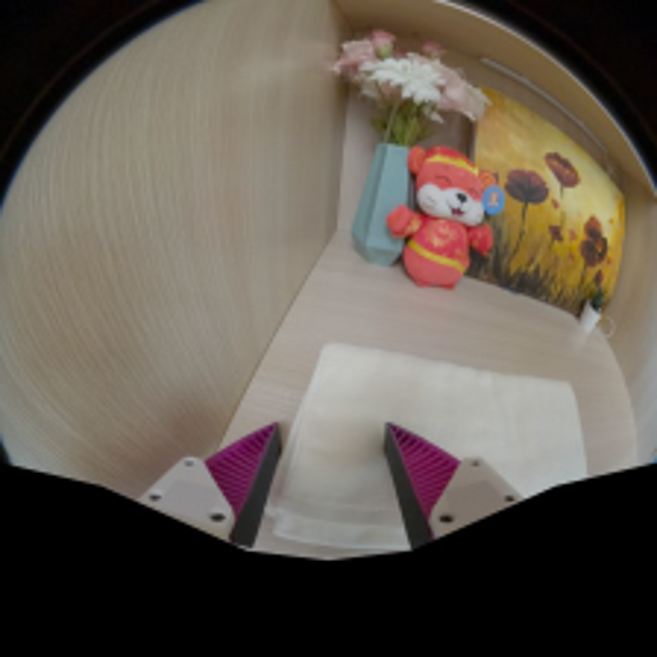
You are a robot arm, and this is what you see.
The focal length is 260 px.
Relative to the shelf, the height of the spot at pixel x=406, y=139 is 21.0 centimeters.
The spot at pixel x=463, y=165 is 19.4 centimeters above the shelf.
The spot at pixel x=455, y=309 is 0.0 centimeters above the shelf.
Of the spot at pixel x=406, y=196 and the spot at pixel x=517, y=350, the spot at pixel x=517, y=350 is lower.
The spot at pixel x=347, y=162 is 14.6 centimeters above the shelf.
